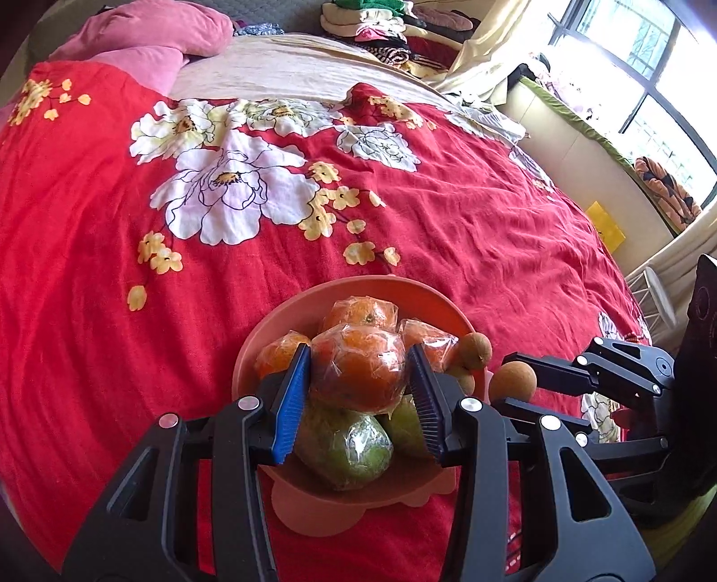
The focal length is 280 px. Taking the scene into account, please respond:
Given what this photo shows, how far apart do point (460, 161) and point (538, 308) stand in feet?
0.763

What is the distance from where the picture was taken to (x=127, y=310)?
0.128 meters

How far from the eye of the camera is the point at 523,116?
4.316 feet

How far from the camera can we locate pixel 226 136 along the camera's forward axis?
0.242 m

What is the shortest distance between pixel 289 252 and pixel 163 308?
0.094 m

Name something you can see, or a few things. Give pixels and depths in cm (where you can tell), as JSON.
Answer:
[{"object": "red floral bedspread", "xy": [403, 201], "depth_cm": 24.3}, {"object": "orange-pink bowl", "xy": [358, 291]}, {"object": "window", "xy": [649, 58]}]

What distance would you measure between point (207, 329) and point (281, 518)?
11.1 cm

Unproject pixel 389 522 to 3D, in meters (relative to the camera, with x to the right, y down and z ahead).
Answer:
(0.018, 0.133, 0.112)

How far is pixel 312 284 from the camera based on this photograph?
182 mm

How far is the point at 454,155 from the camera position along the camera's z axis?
36.0 cm

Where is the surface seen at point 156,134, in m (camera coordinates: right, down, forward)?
(-0.242, -0.182, 0.228)

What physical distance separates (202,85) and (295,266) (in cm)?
51.3

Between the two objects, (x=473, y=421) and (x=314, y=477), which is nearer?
(x=473, y=421)

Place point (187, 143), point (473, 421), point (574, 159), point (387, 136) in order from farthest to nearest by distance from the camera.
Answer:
point (574, 159) > point (387, 136) > point (187, 143) > point (473, 421)

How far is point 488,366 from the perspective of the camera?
6.90 inches

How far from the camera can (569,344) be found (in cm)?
19.8

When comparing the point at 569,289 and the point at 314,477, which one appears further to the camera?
the point at 569,289

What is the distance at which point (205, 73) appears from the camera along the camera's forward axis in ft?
1.411
